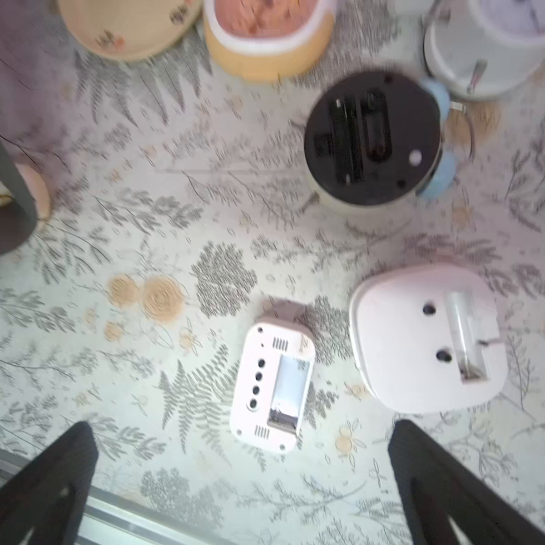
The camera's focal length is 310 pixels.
### Scanning the gripper left-to-right across the camera view, does it line up with the square white clock at pixel x=425, y=338 before or after crossing where it is now?
[1] before
[2] after
2

### If the square white clock at pixel x=425, y=338 tows the slim white clock at pixel x=272, y=387 behind it, which way is the pair heading in the image, right or left?
[1] right
[2] left
1

